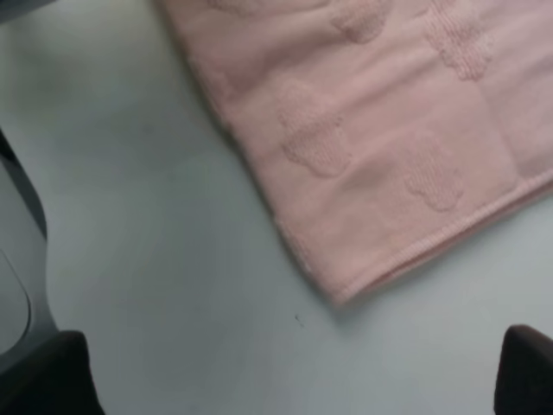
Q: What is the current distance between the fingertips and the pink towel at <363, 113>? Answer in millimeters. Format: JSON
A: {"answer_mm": 153}
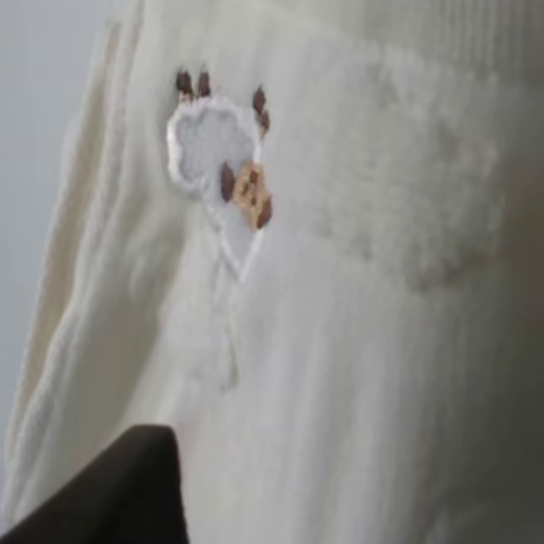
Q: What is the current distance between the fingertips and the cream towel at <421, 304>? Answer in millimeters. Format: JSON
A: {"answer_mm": 19}
